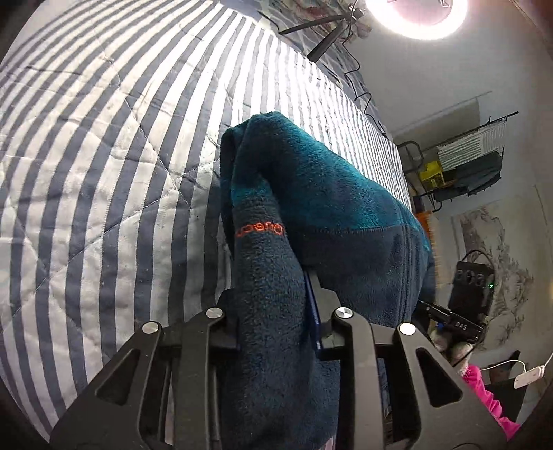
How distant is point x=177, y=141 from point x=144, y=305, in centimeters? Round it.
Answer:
About 12 cm.
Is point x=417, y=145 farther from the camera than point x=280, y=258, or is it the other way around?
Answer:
Point x=417, y=145.
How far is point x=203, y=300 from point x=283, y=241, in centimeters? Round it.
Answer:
About 7 cm.
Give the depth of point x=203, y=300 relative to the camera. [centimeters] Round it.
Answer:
About 12 cm.
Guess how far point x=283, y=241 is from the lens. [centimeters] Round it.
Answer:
About 10 cm.
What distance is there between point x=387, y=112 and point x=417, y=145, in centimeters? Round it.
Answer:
About 47 cm.
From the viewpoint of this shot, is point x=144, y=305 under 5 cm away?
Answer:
No.
